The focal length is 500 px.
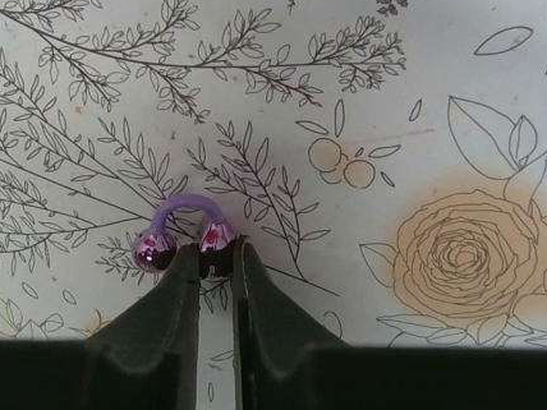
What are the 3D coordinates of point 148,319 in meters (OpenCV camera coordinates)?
(-0.022, 0.020, 0.088)

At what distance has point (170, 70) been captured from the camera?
0.14 metres

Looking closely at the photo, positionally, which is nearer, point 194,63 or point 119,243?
point 194,63

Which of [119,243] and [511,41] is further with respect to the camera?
[119,243]

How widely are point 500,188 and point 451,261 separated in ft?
0.08

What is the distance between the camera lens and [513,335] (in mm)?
150

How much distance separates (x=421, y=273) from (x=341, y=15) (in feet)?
0.24

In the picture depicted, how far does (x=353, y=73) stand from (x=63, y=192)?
0.10m

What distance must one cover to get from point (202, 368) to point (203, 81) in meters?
0.10

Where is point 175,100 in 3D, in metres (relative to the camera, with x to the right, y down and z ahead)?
(-0.027, -0.029, 0.138)

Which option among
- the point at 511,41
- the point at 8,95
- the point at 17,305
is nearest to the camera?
the point at 511,41

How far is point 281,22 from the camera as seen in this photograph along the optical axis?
12.7 centimetres

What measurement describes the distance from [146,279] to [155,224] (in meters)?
0.03

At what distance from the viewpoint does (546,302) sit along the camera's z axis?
14.5cm

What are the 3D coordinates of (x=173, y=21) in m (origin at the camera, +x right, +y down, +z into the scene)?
(-0.027, -0.049, 0.130)

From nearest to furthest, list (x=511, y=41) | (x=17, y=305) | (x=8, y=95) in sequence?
(x=511, y=41) → (x=8, y=95) → (x=17, y=305)

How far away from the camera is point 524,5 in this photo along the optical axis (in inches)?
4.67

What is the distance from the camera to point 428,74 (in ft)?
0.42

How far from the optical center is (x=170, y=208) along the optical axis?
14.7cm

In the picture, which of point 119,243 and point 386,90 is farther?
point 119,243

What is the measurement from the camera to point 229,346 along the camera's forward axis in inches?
6.56

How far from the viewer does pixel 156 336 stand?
80 mm

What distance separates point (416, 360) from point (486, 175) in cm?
11.0
